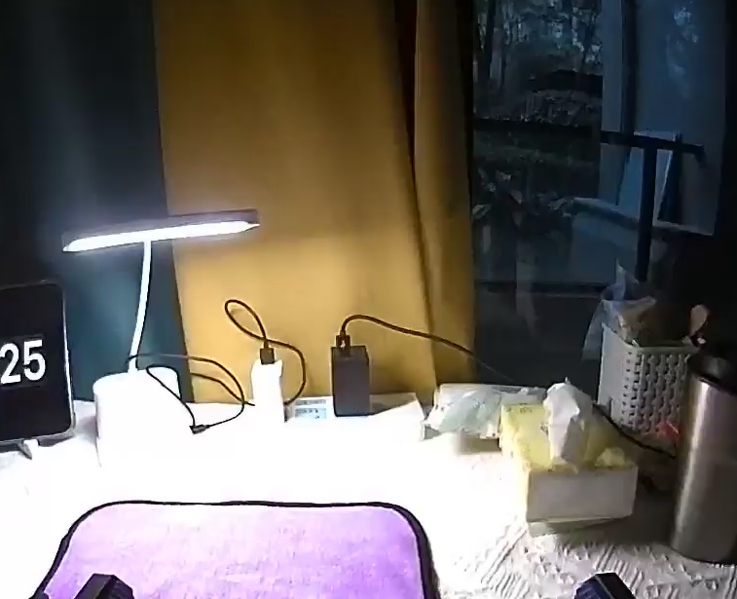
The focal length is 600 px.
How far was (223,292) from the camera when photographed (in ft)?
2.116

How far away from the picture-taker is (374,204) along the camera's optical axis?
0.589 meters

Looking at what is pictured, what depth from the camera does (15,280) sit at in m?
0.629

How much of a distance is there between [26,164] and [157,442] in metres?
0.353

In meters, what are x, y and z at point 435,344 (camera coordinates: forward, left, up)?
(0.660, -0.074, -0.049)

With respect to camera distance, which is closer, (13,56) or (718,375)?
(718,375)

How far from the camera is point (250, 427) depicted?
608mm

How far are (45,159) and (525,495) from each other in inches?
23.37

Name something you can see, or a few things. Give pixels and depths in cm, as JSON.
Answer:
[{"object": "white basket", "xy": [644, 378], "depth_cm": 56.2}, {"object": "lit desk lamp", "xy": [158, 232], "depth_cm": 43.8}, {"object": "tissue box", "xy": [576, 456], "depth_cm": 42.5}, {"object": "steel flask", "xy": [722, 466], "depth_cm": 37.5}]

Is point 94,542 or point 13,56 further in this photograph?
point 13,56

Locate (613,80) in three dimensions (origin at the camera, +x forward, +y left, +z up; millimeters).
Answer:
(2394, -1070, 1009)

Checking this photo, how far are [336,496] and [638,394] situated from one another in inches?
12.64

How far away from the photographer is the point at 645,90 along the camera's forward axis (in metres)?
2.333

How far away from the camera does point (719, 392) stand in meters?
0.368

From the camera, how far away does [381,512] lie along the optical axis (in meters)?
0.487

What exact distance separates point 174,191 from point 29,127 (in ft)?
0.636

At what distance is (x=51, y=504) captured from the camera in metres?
0.483

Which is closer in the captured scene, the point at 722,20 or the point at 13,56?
the point at 13,56
